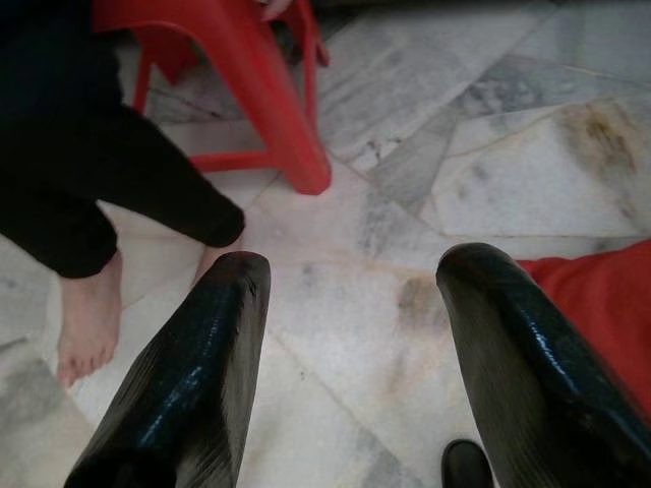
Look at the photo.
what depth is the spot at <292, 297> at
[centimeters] 69.9cm
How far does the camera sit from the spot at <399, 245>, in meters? 0.697m
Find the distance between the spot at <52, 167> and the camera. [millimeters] 356mm
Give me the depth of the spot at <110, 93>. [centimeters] 36.5cm
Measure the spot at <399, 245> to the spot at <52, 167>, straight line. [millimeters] 501mm
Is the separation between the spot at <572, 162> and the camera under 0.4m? no
